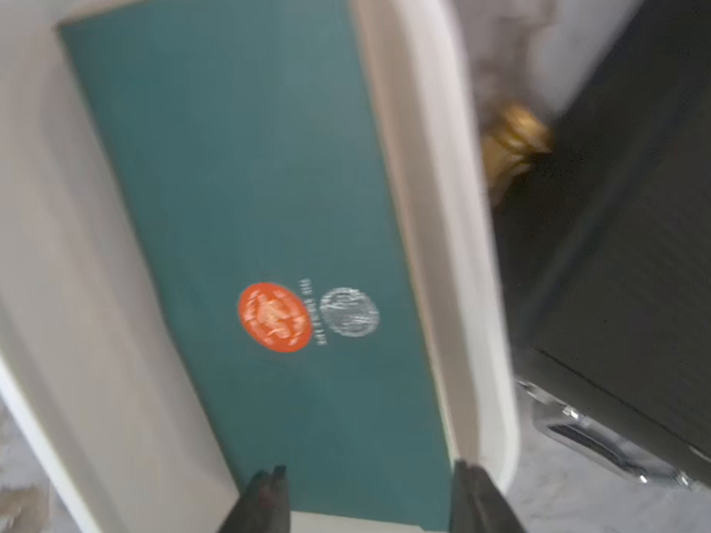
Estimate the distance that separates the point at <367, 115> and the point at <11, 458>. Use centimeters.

About 22.4 centimeters.

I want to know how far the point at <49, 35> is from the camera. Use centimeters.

About 18.3 centimeters.

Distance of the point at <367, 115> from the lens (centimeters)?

About 15.2 centimeters.

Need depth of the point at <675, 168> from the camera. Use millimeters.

About 191 millimeters.

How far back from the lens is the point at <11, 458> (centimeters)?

About 25.1 centimeters.

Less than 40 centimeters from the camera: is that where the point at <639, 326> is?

Yes.

